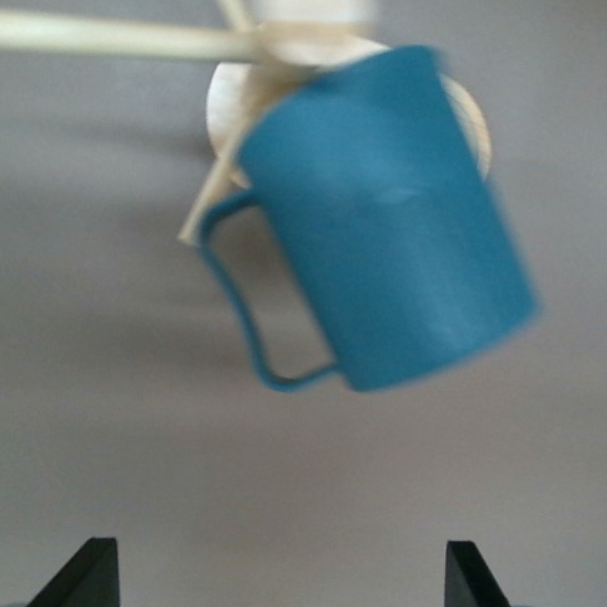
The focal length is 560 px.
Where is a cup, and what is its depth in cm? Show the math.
Position in the image: (374, 198)
Opposite edges: (294, 93), (410, 380)
Span in the image = √((410 − 294)² + (380 − 93)²) = 310 px
Actual span ≈ 10.6 cm
Distance = focal length × actual span ÷ span in the image = 560 × 10.6 ÷ 310 = 19.1 cm
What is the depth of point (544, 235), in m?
0.464
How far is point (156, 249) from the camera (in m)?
0.419
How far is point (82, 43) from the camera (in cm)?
15.8
